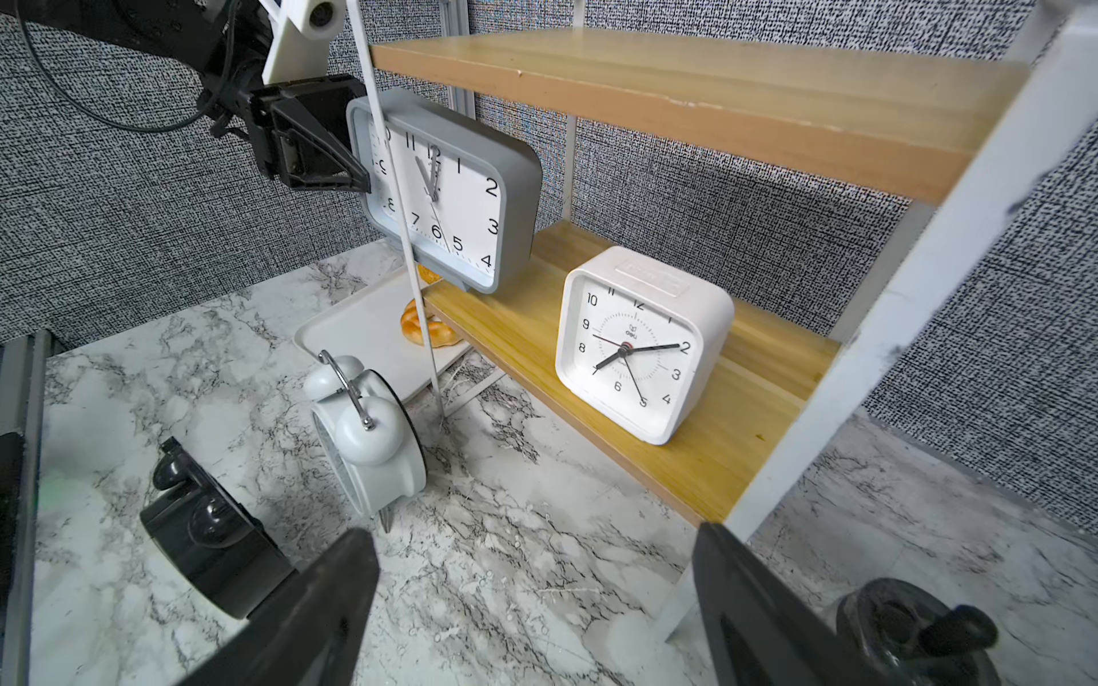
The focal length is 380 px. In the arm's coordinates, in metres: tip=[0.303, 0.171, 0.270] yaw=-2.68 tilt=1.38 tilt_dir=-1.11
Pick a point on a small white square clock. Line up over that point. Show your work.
Small white square clock: at (646, 320)
Going straight down, the gripper lands: below the image
Gap right in the image ~ 0.060 m
Gap up in the image ~ 0.128 m
Image right, in the arm's axes = (cos(yaw), sin(yaw)) = (cos(-2.68), sin(-2.68)) = (-0.895, -0.445)
Image up, in the arm's axes = (-sin(yaw), cos(yaw)) = (0.445, -0.895)
Move = gap right * image right + gap up * image up = 0.060 * (-0.895, -0.445) + 0.128 * (0.445, -0.895) = (0.003, -0.141) m
New position = tip + move = (0.303, 0.171) + (0.003, -0.141) = (0.306, 0.030) m
Distance to move = sqrt(0.003**2 + (-0.141)**2) = 0.141 m
Lined up before moving (within 0.02 m)? 0.141 >= 0.02, so no
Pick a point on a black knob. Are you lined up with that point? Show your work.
Black knob: at (962, 632)
Going straight down, the gripper lands: below the image
Gap right in the image ~ 0.209 m
Gap up in the image ~ 0.021 m
Image right, in the arm's axes = (cos(yaw), sin(yaw)) = (cos(-2.68), sin(-2.68)) = (-0.895, -0.445)
Image up, in the arm's axes = (-sin(yaw), cos(yaw)) = (0.445, -0.895)
Move = gap right * image right + gap up * image up = 0.209 * (-0.895, -0.445) + 0.021 * (0.445, -0.895) = (-0.178, -0.112) m
New position = tip + move = (0.303, 0.171) + (-0.178, -0.112) = (0.125, 0.059) m
Distance to move = sqrt((-0.178)**2 + (-0.112)**2) = 0.210 m
Lined up (within 0.02 m)? 0.210 >= 0.02, so no
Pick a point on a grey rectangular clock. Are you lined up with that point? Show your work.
Grey rectangular clock: at (466, 170)
Going straight down, the gripper lands: below the image
Gap right in the image ~ -0.048 m
Gap up in the image ~ 0.217 m
Image right, in the arm's axes = (cos(yaw), sin(yaw)) = (cos(-2.68), sin(-2.68)) = (-0.895, -0.445)
Image up, in the arm's axes = (-sin(yaw), cos(yaw)) = (0.445, -0.895)
Move = gap right * image right + gap up * image up = -0.048 * (-0.895, -0.445) + 0.217 * (0.445, -0.895) = (0.140, -0.173) m
New position = tip + move = (0.303, 0.171) + (0.140, -0.173) = (0.443, -0.002) m
Distance to move = sqrt(0.140**2 + (-0.173)**2) = 0.223 m
Lined up (within 0.02 m)? 0.223 >= 0.02, so no
